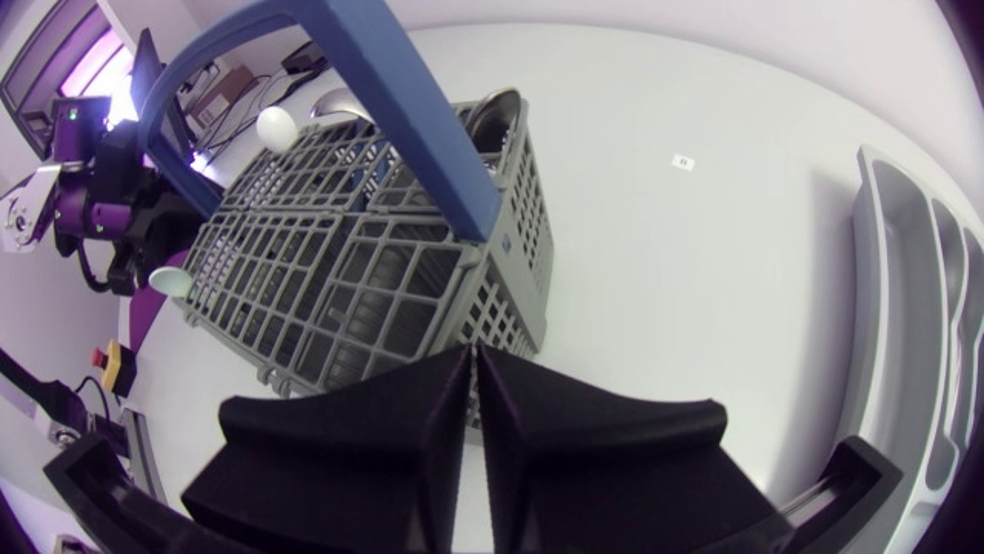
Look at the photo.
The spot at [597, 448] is 15.8 centimeters above the tabletop.
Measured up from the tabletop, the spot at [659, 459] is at 15.1 centimeters.
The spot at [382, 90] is 17.4 centimeters above the tabletop.
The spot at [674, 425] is 15.5 centimeters above the tabletop.
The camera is 20.4 centimeters above the tabletop.
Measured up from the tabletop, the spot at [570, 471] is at 15.5 centimeters.
